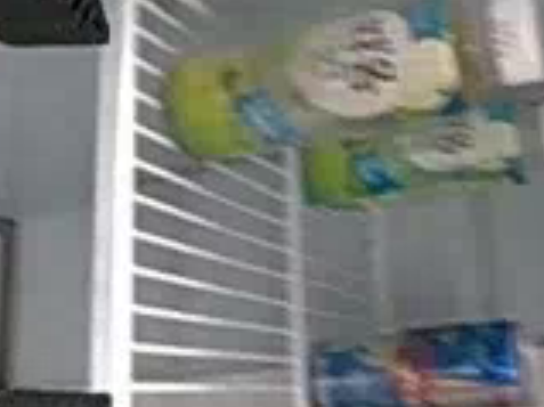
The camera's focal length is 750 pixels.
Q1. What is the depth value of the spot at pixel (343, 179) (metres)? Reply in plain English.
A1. 0.485 m from the camera.

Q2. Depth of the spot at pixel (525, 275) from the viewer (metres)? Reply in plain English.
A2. About 0.571 m from the camera.

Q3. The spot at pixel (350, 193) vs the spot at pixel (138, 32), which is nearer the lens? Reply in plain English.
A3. Going with the spot at pixel (138, 32).

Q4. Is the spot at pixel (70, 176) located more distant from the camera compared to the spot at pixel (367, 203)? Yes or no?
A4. Yes

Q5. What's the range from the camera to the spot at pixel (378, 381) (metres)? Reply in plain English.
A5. The camera is 0.434 m from the spot at pixel (378, 381).

